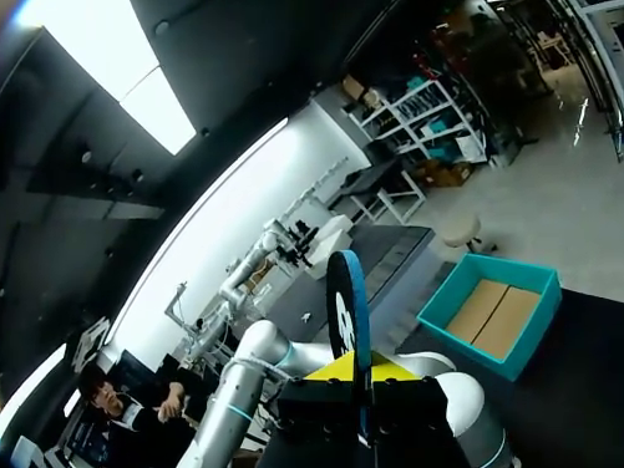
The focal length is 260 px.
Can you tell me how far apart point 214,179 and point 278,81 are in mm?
2198

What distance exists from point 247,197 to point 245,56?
96.01 inches

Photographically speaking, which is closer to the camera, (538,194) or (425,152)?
(538,194)

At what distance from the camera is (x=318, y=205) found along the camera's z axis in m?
4.200

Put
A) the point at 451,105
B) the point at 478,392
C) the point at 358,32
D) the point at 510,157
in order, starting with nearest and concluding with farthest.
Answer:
the point at 478,392 < the point at 510,157 < the point at 451,105 < the point at 358,32

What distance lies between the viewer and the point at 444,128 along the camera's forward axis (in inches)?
122.51

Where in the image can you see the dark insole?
(348, 305)

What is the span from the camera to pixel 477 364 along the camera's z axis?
588 mm

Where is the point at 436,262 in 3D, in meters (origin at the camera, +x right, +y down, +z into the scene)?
(0.741, 0.163, 1.435)

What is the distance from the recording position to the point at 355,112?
4.678m

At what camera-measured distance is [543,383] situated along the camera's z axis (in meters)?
0.370

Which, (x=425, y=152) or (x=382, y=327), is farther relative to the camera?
(x=425, y=152)

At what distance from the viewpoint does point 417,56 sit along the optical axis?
2416mm

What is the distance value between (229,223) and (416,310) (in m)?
4.119

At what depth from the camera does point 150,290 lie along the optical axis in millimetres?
4361

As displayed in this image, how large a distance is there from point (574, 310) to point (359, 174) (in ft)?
14.299

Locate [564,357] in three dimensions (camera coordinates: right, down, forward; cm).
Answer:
(61.6, 30.5, 36.4)

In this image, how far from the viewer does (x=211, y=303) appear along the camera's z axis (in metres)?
4.598
